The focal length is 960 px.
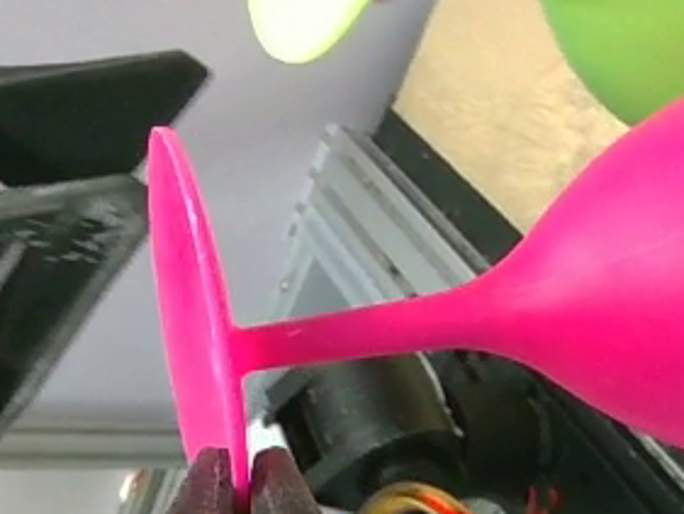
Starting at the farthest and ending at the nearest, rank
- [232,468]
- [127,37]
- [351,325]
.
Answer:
1. [127,37]
2. [351,325]
3. [232,468]

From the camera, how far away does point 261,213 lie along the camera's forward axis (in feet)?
2.42

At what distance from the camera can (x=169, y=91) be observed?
0.30m

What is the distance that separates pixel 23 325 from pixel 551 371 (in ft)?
0.45

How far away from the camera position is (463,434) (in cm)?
46.3

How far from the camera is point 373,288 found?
2.196 feet

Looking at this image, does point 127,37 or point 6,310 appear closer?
point 6,310

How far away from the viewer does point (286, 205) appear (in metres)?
0.74

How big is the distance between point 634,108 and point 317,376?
0.24m

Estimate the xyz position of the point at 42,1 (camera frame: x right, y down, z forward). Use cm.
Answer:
(-18.0, -15.3, 57.8)

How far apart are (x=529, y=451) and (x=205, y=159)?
0.33 meters

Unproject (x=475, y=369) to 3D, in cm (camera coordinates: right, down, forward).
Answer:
(7.6, 6.5, 55.3)

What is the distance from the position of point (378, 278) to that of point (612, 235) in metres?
0.51

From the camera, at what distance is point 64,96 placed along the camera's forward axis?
300 millimetres

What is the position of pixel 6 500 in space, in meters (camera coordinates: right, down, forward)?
(-0.316, 0.228, 0.857)

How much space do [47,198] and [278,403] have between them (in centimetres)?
25.6

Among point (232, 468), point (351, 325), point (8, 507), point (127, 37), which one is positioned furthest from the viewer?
point (8, 507)

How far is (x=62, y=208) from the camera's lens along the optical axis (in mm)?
221

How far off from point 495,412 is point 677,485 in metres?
0.09

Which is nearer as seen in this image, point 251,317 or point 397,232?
point 397,232

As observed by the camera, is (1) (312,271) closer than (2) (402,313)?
No

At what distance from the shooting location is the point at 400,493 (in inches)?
16.84

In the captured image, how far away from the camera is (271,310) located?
790 millimetres
